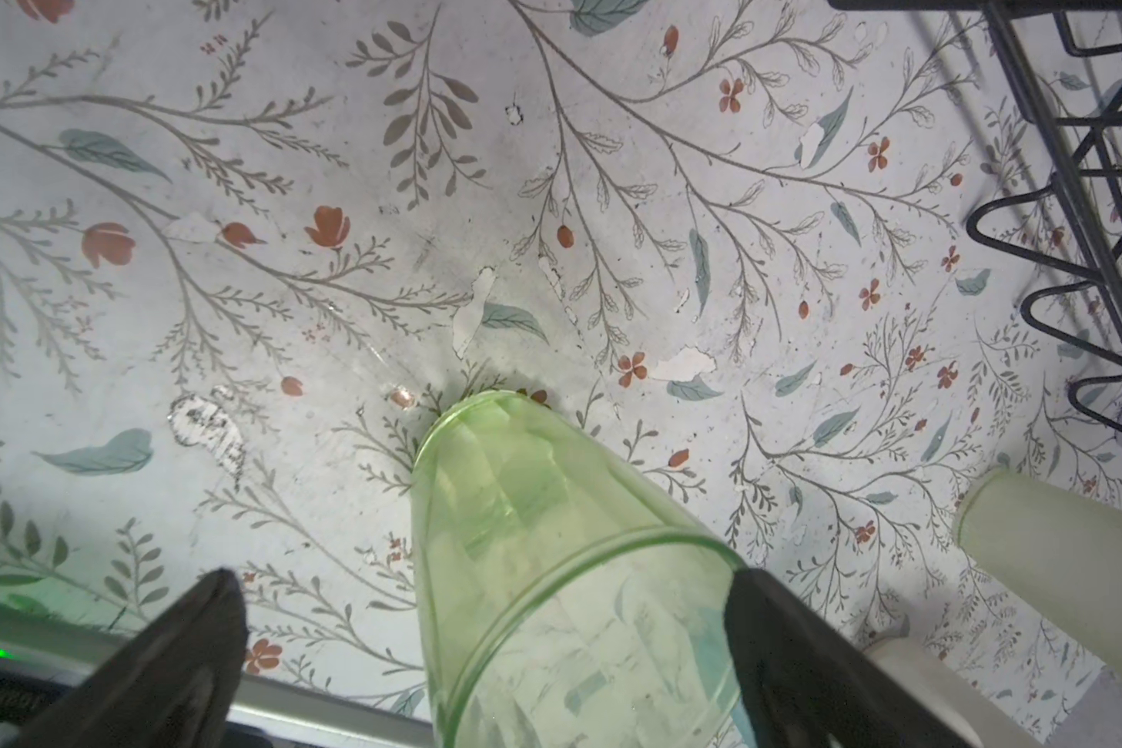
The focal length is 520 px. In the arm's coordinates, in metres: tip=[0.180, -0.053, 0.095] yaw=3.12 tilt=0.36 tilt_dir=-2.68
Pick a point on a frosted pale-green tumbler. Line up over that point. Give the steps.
Frosted pale-green tumbler: pixel (574, 579)
Spot straight below the gripper: (401, 381)
Offset right in the picture ≈ 0.020 m
Offset up in the picture ≈ -0.005 m
Picture right, in the arm's axes = (cos(yaw), sin(yaw)) = (cos(3.12), sin(3.12)) = (-1.000, 0.022)
Picture up, in the arm's axes = (-sin(yaw), cos(yaw)) = (-0.022, -1.000)
Move = offset right × picture right + offset up × picture up = 0.020 × (-1.000, 0.022) + (-0.005) × (-0.022, -1.000) = (-0.020, 0.005) m
New position = tip + move = (0.180, -0.053) + (-0.020, 0.005) = (0.160, -0.048) m
Length of the move = √((-0.020)² + 0.005²) = 0.021 m
Already lined up (within 0.02 m)? 0.021 ≥ 0.02, so no
